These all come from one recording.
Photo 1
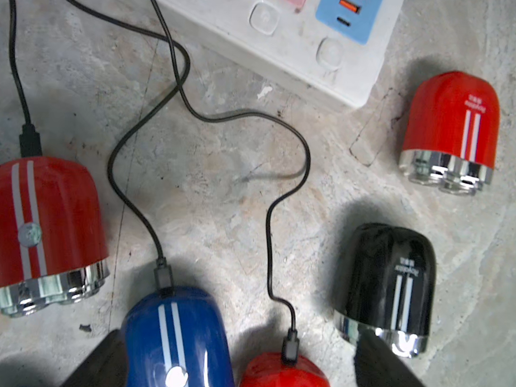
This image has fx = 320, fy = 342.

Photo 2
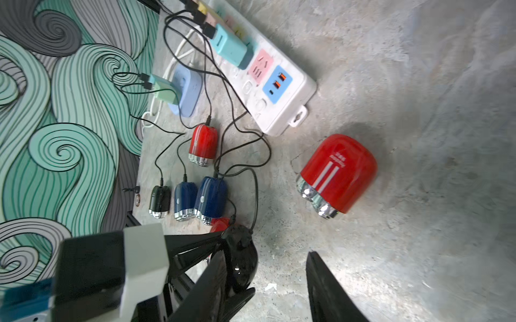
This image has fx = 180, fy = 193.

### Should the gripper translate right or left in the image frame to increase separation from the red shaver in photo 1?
left

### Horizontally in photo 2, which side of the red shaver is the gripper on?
left

